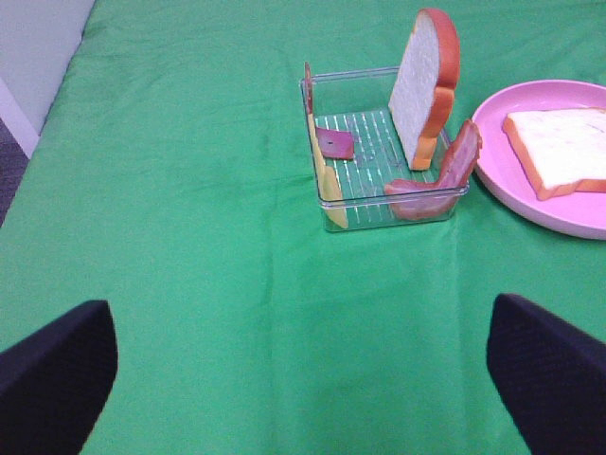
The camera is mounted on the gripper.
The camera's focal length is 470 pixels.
For alignment with the bread at pixel 559,144, what lateral step should the arm take, in cm? Return JSON. Use signs: + is left.
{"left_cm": -26.1}
i need the depth for the bread at pixel 559,144
Use cm. Return JSON.
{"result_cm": 46.7}
